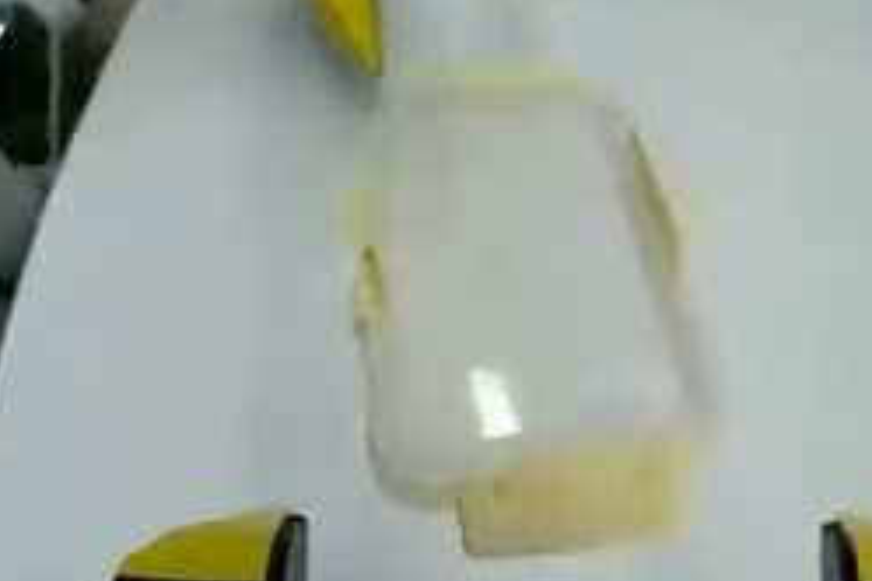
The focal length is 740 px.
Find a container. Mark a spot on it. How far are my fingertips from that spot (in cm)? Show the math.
Where the fingertips would meet: pixel (612, 500), depth ≈ 12.8 cm
Container: pixel (506, 313), depth ≈ 24.2 cm
Forward = object depth - fingertip depth = 24.2 - 12.8 = 11.4 cm
Right of the fingertips ≈ -2.6 cm
Down from the fingertips ≈ -1.7 cm
Distance = sqrt(forward^2 + right^2 + down^2) = sqrt(11.4^2 + (-2.6)^2 + (-1.7)^2) = 11.8 cm
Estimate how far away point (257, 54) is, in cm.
33.5
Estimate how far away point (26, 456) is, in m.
0.185
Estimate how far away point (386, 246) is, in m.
0.258
